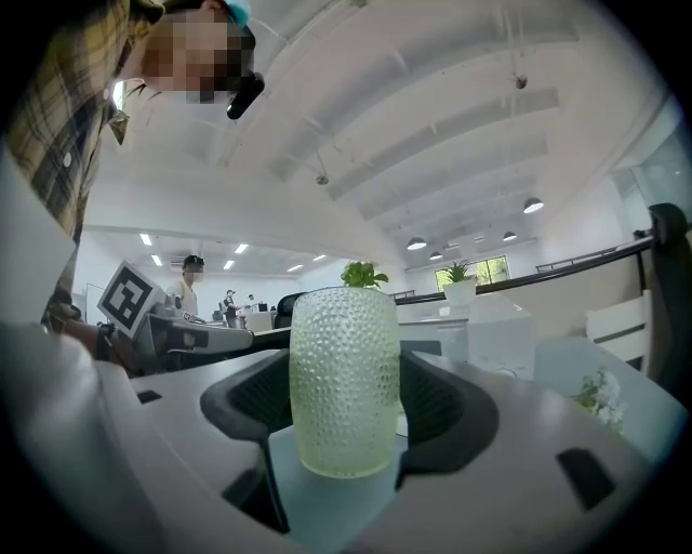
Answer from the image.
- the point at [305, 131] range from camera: 2004 millimeters
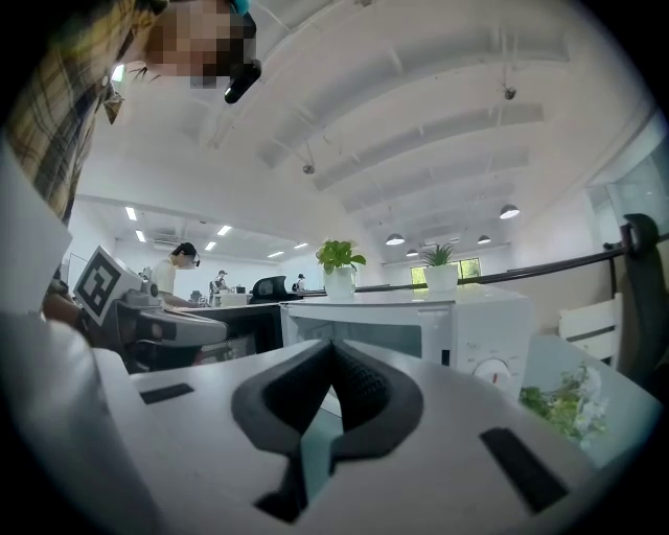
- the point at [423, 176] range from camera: 3235 millimeters
